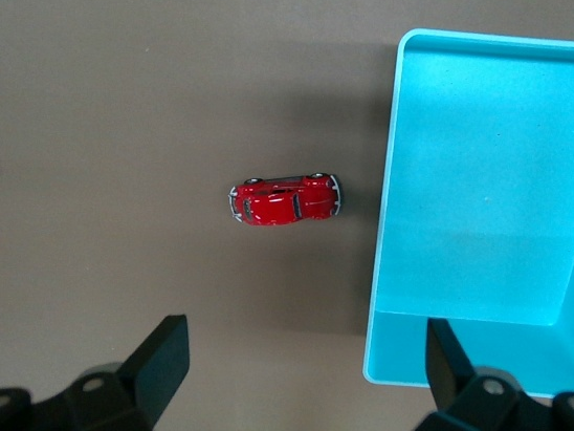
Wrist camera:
Question: How long is the toy at (285, 200), measured along its longest visible side?
A: 4.6 inches
B: 2.3 inches
Answer: A

Question: open gripper how much for the toy at (285, 200)?
A: 1.8 inches
B: 0.9 inches
Answer: A

Question: Report the depth value at the toy at (285, 200).
A: 15.8 inches
B: 34.4 inches
C: 23.3 inches
Answer: A

Question: Can you measure the box at (491, 191) to the toy at (285, 200)?
A: 8.4 inches
B: 23.6 inches
C: 14.1 inches
Answer: A

